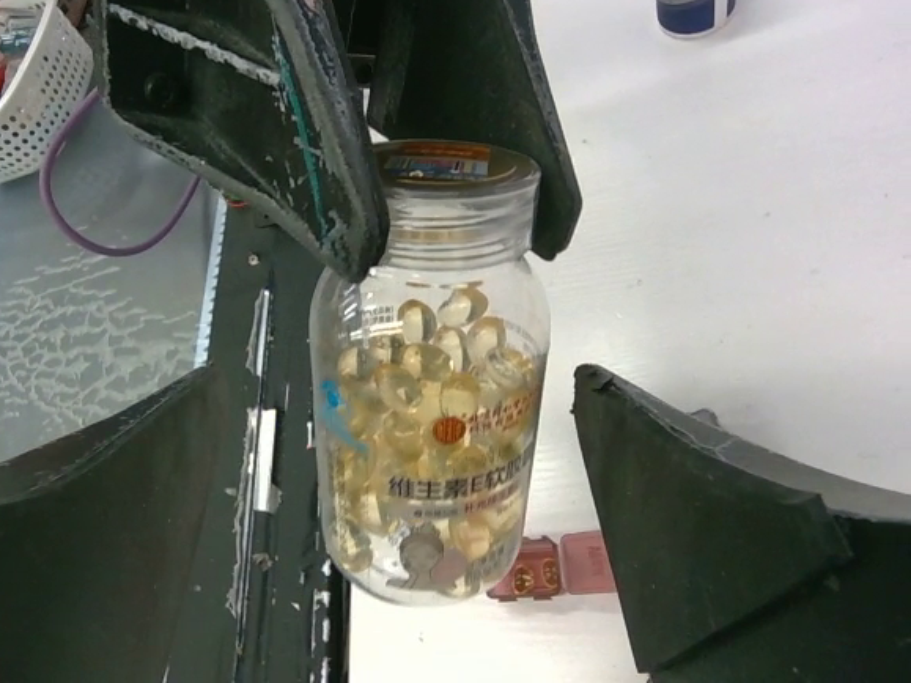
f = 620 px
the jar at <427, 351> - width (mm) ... 47
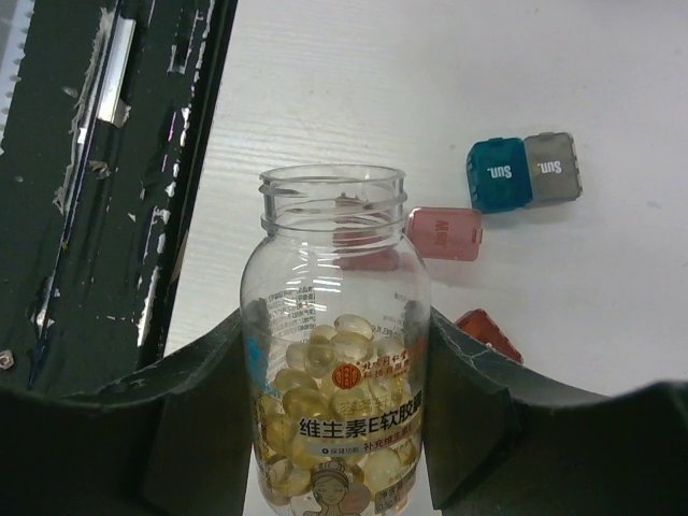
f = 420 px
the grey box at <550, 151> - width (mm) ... 27
